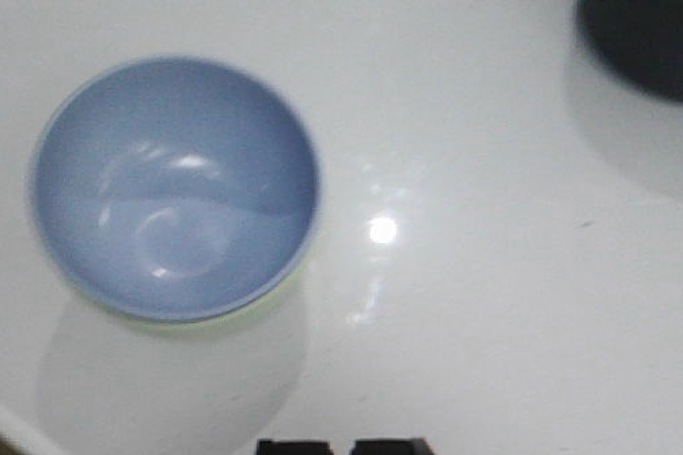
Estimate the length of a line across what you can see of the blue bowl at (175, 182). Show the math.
Actual span ≈ 13.2 cm
Edges: (31, 189), (317, 189)
Span in pixels = 317 − 31 = 286 px
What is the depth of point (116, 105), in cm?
33.7
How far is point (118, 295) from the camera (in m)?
0.325
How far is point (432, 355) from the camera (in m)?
0.359
